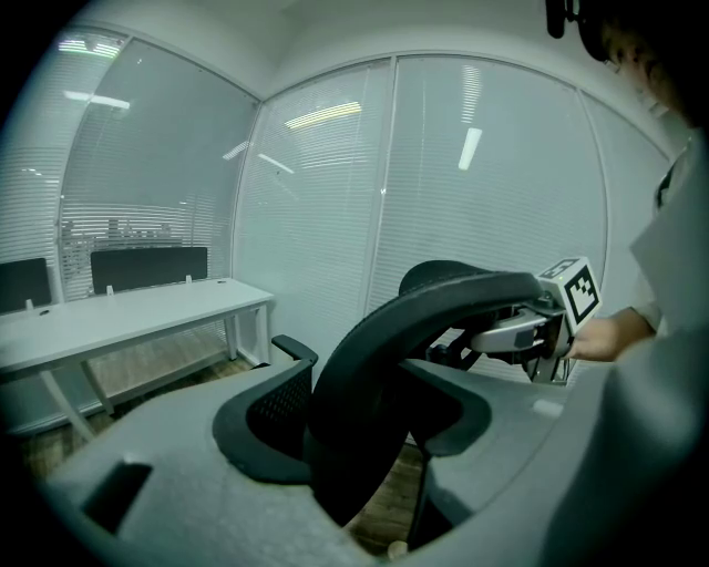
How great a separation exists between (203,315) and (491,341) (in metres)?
0.95

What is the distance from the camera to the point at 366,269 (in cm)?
79.8

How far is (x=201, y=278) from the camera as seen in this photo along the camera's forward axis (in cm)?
98.2

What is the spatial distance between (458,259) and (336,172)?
0.74 metres

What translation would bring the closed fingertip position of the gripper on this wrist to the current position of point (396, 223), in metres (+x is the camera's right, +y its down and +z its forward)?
(0.180, -0.317, 0.614)

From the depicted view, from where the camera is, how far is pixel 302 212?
35.28 inches

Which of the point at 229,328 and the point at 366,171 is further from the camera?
the point at 229,328

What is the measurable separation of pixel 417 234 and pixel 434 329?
0.71m

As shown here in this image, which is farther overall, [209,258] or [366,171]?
[209,258]

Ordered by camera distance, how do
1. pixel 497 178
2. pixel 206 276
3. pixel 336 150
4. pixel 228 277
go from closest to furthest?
1. pixel 497 178
2. pixel 336 150
3. pixel 206 276
4. pixel 228 277

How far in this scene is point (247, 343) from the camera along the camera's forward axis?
130.0 cm

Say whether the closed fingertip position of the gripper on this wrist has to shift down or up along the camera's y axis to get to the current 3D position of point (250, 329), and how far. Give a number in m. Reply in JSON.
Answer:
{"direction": "down", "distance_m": 0.353}

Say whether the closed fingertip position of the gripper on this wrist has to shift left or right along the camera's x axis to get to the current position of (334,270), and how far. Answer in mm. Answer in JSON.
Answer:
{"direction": "left", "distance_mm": 116}

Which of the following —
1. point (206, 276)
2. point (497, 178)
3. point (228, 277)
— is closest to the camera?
point (497, 178)

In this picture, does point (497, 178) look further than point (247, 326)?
No

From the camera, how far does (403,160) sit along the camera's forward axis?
0.67m

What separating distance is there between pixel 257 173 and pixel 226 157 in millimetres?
329

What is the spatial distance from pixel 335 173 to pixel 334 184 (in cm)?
6.5

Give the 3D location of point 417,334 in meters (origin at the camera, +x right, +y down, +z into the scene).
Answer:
(0.028, 0.024, 0.071)

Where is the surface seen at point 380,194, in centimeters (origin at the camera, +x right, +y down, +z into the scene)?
(12.2, -41.0, 73.3)

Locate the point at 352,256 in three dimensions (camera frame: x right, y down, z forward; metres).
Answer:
(-0.009, -0.122, 0.817)

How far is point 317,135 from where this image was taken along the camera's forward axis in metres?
0.81

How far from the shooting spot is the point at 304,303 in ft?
3.17

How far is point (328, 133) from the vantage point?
0.78 m

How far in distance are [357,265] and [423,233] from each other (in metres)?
0.34

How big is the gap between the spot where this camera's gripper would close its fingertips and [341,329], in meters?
0.81

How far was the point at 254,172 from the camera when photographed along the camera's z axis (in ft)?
3.38
